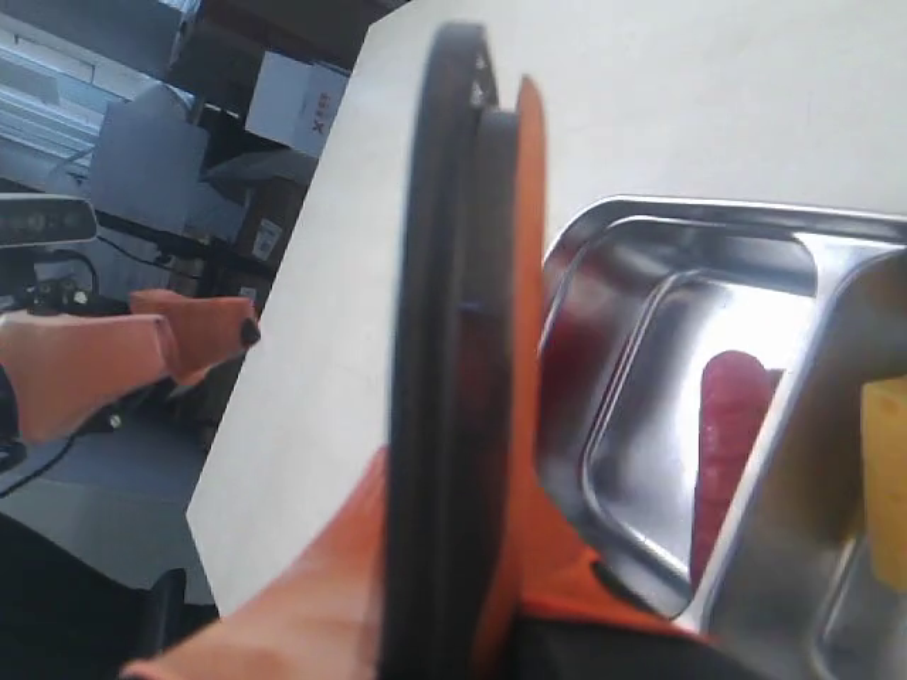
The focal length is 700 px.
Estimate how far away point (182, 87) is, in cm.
213.1
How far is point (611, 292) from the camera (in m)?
0.351
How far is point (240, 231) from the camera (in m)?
2.100
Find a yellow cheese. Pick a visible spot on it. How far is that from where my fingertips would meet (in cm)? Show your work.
Where the fingertips would meet: at (448, 495), depth ≈ 12.0 cm
Yellow cheese: at (883, 428), depth ≈ 21.4 cm
Ahead = object depth - fingertip depth = 21.4 - 12.0 = 9.4 cm
Right of the fingertips ≈ 13.2 cm
Down from the fingertips ≈ 0.4 cm
Straight-line distance = √(ahead² + right² + down²) = √(9.4² + 13.2² + 0.4²) = 16.2 cm
